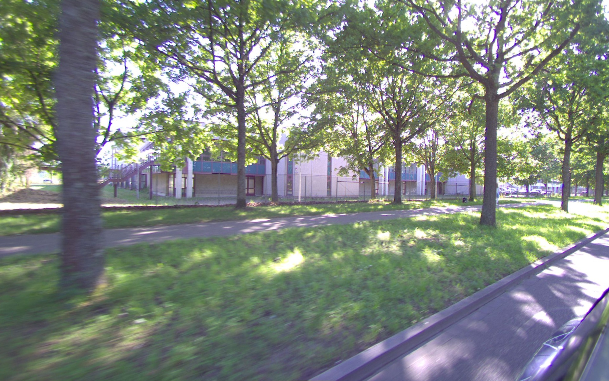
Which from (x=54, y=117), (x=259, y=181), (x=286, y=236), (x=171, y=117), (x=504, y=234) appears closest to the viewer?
(x=286, y=236)

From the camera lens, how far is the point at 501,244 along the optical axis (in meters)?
7.57

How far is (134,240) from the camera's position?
669 centimetres

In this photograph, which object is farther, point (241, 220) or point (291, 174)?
point (291, 174)

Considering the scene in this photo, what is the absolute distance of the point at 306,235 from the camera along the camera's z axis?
791 cm

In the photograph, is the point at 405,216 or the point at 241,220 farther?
the point at 405,216

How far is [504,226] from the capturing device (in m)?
10.6

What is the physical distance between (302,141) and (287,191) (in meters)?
16.6

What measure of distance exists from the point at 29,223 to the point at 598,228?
17.8 metres

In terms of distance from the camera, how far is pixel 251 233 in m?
7.87

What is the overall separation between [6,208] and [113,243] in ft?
55.4

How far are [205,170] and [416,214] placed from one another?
1039 inches

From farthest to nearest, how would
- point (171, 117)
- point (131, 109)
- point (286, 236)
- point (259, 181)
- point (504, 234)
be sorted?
point (259, 181), point (171, 117), point (131, 109), point (504, 234), point (286, 236)

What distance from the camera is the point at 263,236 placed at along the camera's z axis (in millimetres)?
7491

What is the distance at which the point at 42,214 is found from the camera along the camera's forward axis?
35.5 feet

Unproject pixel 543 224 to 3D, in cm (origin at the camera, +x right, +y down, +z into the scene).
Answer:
(873, 130, 1133)

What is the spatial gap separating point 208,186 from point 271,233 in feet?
103

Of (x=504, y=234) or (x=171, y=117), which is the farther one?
(x=171, y=117)

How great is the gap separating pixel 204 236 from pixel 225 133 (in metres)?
12.9

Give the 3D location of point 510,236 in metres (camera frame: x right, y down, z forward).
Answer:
(5.86, 1.31, 8.77)

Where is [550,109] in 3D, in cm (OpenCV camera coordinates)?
(1368, -409, 1724)

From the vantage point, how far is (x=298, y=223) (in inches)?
397

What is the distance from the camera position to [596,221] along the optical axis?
12800mm
